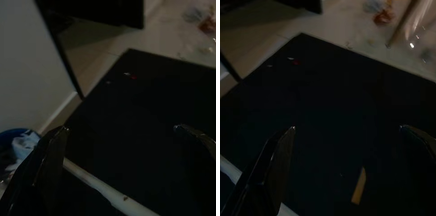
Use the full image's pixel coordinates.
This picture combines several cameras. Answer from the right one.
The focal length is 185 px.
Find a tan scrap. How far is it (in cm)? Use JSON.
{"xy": [359, 190], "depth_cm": 72.3}
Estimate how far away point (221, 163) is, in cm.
81.6
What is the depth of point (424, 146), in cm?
8.3
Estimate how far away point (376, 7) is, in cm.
134.3
